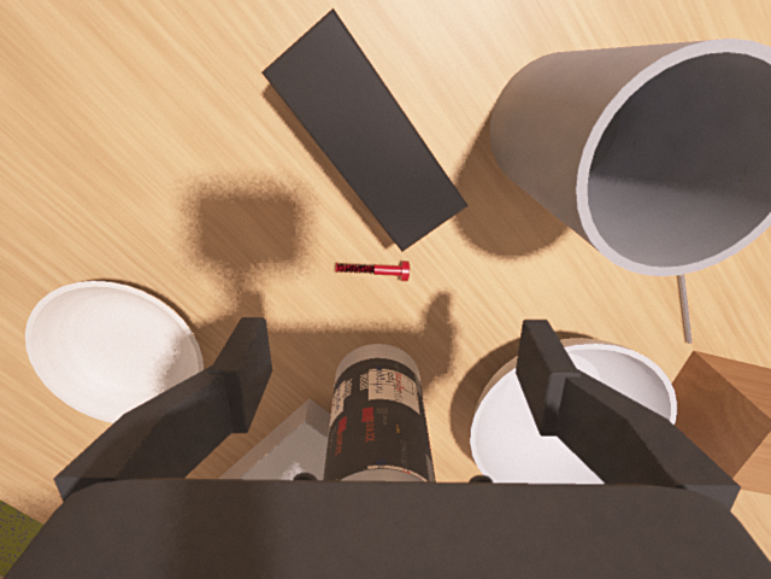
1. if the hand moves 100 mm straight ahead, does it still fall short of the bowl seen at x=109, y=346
No.
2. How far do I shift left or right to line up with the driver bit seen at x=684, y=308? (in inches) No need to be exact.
Right 7 in.
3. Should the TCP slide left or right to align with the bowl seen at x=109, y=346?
Left.
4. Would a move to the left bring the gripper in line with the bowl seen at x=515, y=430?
No.
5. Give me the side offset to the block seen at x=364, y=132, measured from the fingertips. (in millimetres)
Left 13 mm.
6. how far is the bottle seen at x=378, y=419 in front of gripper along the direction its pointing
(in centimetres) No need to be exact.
3 cm.
